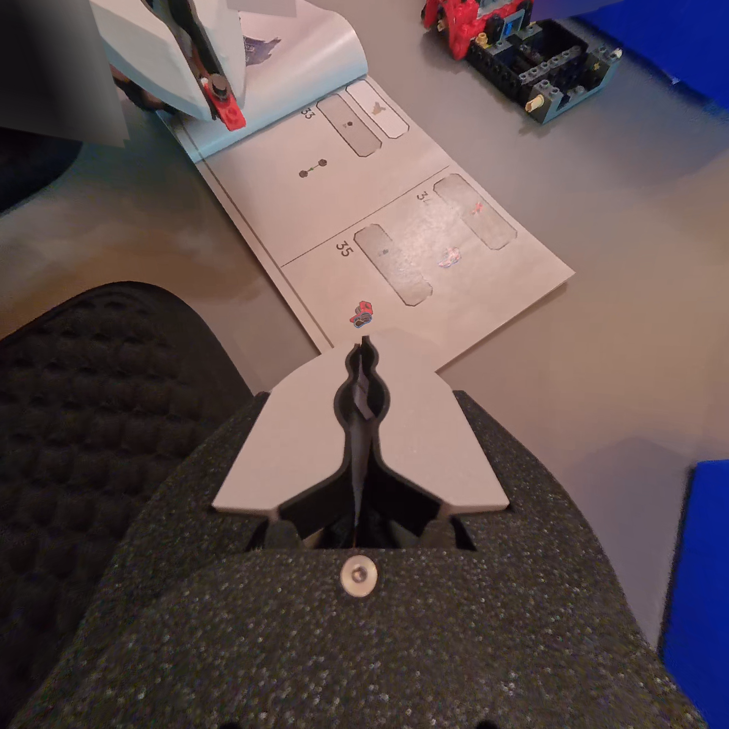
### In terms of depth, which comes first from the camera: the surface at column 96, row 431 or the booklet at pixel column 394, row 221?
the surface at column 96, row 431

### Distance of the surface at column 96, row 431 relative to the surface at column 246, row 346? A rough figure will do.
approximately 71 mm

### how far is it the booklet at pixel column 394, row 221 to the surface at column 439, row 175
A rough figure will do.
approximately 41 mm

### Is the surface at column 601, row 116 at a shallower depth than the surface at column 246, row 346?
nope

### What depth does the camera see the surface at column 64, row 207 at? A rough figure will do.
approximately 187 mm

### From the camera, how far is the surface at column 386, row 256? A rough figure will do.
approximately 167 mm

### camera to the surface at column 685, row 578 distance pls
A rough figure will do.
approximately 116 mm

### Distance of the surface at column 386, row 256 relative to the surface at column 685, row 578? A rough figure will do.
approximately 185 mm

